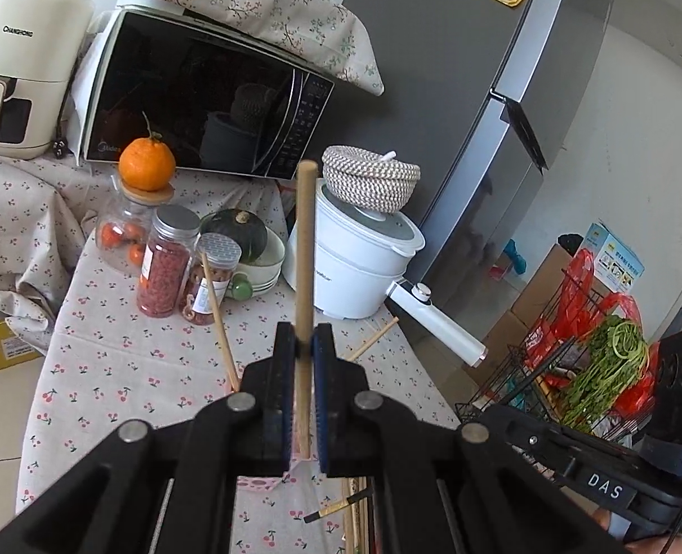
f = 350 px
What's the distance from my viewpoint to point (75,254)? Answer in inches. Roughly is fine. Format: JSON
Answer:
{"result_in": 19}
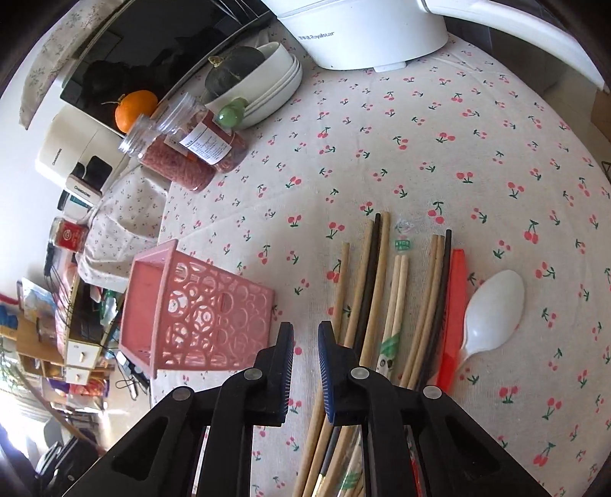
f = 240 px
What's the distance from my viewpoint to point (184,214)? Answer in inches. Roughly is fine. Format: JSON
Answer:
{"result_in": 13}
